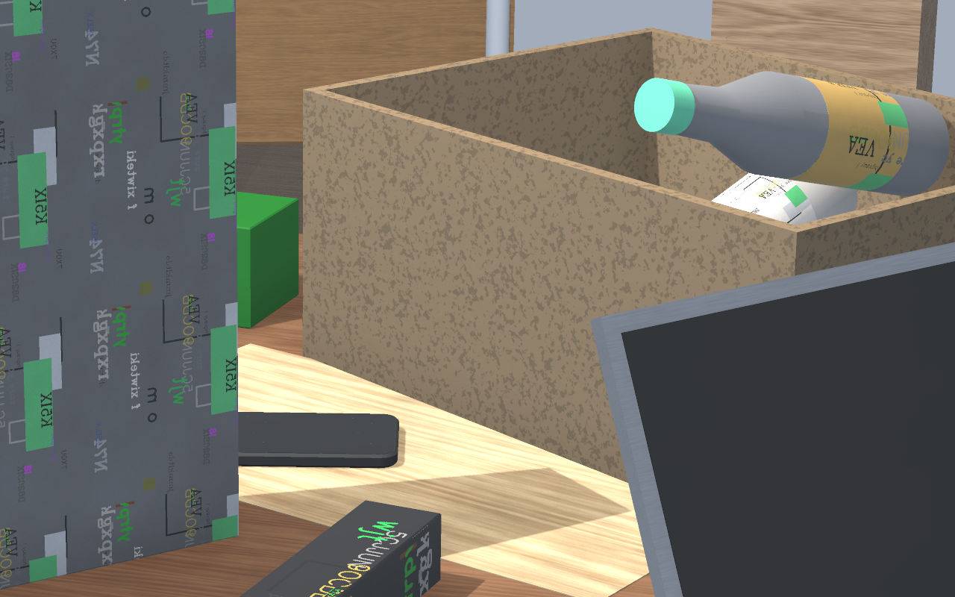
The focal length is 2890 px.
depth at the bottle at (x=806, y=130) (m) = 1.6
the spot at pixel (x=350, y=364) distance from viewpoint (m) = 1.8
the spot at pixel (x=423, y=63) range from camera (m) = 3.5
